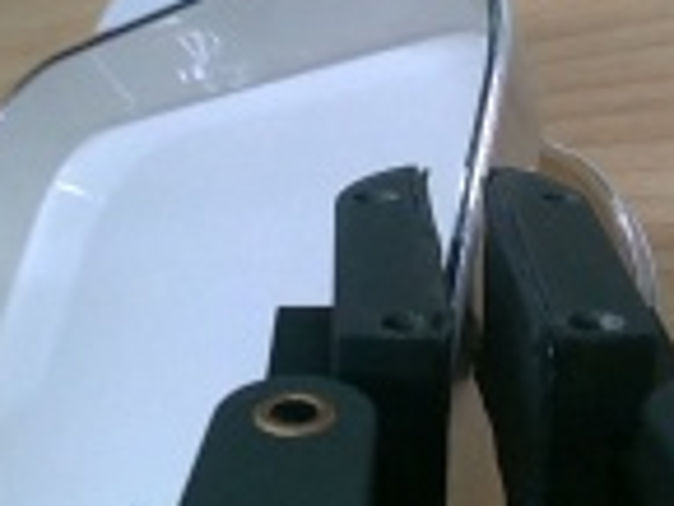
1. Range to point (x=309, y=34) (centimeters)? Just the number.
17.6
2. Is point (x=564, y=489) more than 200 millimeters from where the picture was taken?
No.
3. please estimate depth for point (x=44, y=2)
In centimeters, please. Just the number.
37.9
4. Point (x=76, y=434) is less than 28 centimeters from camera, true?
Yes.
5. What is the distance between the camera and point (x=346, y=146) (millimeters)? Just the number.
165
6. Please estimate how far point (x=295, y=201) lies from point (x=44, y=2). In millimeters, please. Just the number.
252
